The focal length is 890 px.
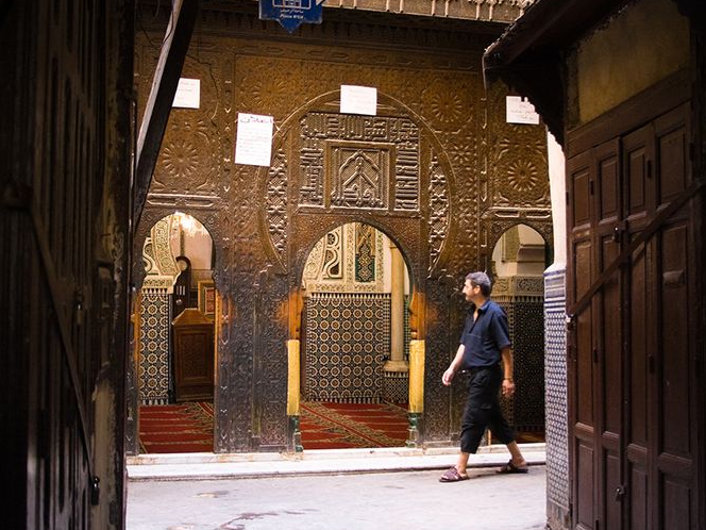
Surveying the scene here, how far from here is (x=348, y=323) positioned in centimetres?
1361

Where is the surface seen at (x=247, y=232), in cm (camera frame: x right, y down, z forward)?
(-105, -32, 885)

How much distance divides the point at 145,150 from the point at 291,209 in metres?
5.22

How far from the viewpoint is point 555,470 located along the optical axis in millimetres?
5683

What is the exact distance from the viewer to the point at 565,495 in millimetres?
5505

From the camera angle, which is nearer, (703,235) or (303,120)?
(703,235)

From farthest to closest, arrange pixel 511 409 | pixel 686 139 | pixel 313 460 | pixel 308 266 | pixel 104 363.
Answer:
pixel 308 266 > pixel 511 409 > pixel 313 460 > pixel 686 139 > pixel 104 363

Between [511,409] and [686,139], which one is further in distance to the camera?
[511,409]

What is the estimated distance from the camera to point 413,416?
30.4 ft

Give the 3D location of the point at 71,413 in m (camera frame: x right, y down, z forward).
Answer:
(-0.75, 0.40, 2.38)

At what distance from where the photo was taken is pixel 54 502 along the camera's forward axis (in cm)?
213

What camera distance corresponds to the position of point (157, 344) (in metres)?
13.0

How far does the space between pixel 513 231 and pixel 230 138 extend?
4.13 meters

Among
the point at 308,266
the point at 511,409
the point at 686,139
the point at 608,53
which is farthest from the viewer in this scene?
the point at 308,266

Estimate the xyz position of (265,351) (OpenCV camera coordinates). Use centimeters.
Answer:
(-87, 86, 880)

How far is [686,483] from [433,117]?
20.0ft

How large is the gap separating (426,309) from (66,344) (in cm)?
730

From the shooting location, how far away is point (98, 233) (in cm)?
311

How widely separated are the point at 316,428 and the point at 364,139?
11.9 ft

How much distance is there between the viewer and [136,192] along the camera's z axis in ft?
12.2

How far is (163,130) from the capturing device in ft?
12.4

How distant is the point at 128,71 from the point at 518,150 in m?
6.77

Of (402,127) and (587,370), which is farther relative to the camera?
(402,127)
